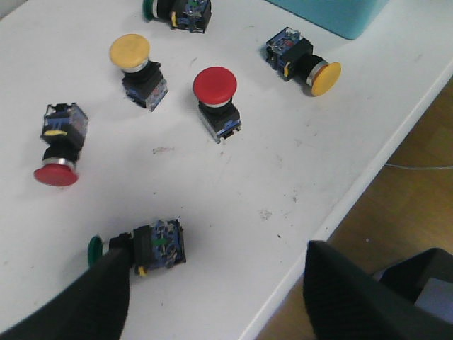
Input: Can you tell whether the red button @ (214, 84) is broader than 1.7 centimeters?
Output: yes
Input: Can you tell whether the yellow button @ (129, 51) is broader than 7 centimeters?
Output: no
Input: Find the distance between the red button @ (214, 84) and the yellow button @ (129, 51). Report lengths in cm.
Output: 8.7 centimeters
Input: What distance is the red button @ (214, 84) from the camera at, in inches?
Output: 11.6 inches
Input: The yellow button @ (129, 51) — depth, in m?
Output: 0.314 meters
